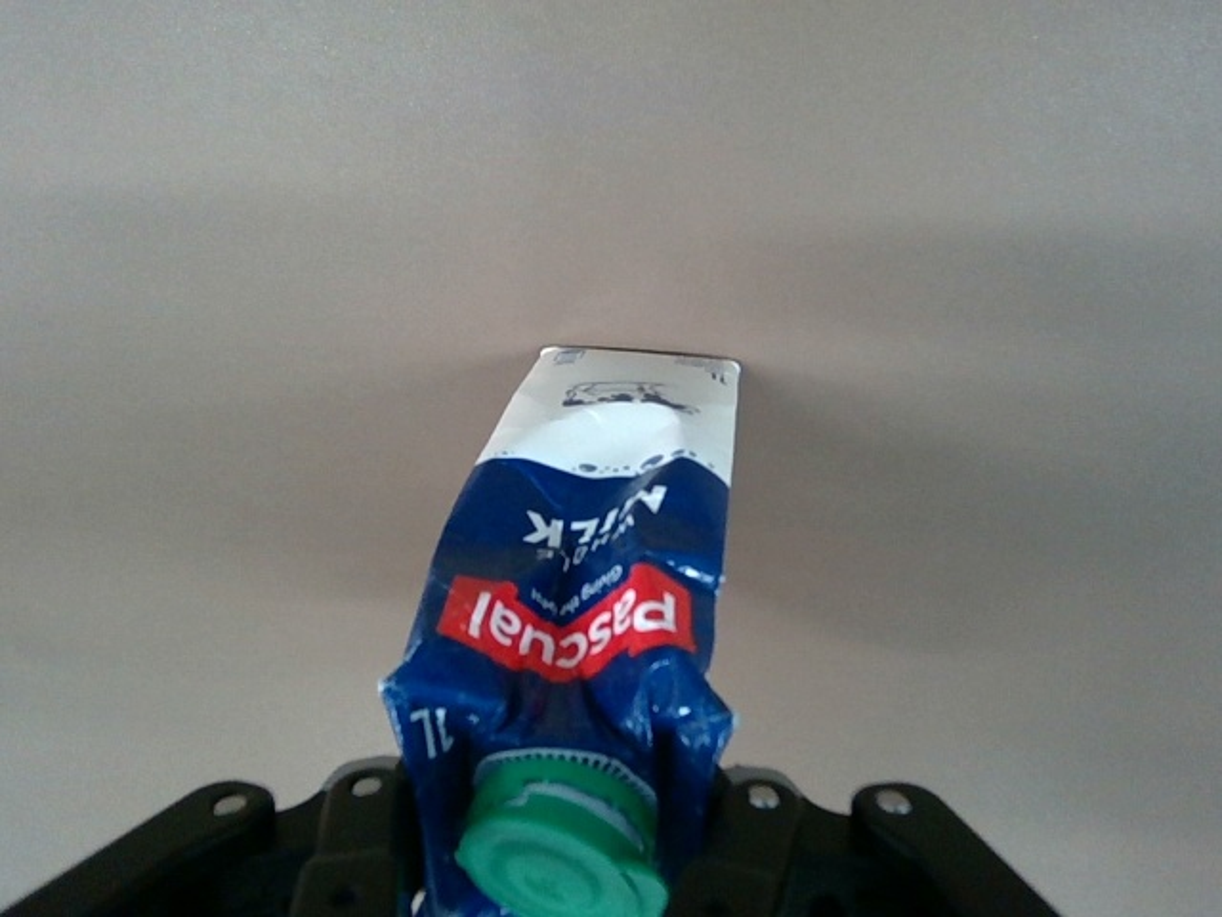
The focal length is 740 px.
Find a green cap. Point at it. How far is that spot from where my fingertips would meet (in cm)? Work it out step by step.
Where the fingertips would meet: at (567, 730), depth ≈ 16.4 cm
Green cap: at (558, 839), depth ≈ 10.0 cm
Forward = object depth - fingertip depth = 10.0 - 16.4 = -6.4 cm
Right of the fingertips ≈ 0.3 cm
Down from the fingertips ≈ -0.8 cm
Straight-line distance = sqrt(forward^2 + right^2 + down^2) = sqrt((-6.4)^2 + 0.3^2 + (-0.8)^2) = 6.5 cm
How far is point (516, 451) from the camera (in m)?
0.166
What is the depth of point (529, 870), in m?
0.105
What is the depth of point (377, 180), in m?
0.265
